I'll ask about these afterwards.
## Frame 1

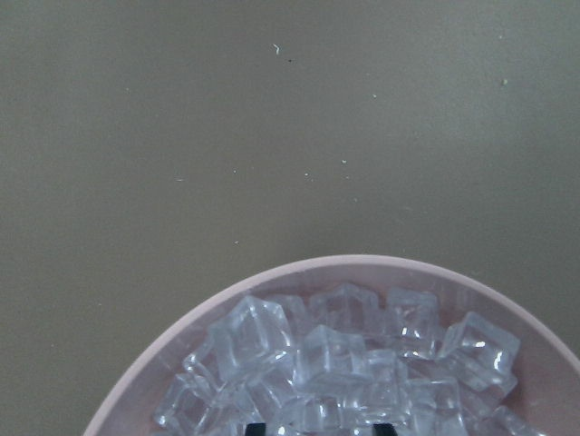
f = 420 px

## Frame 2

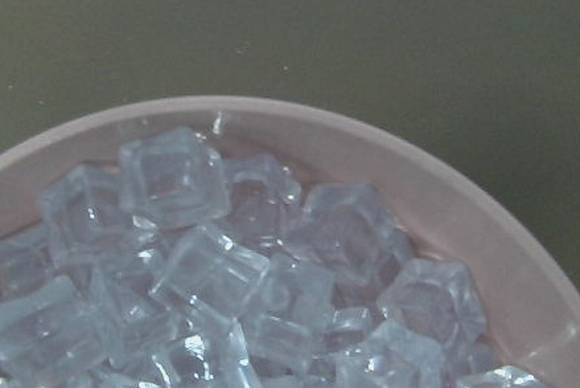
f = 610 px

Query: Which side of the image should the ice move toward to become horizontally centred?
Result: right
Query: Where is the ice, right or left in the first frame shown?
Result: right
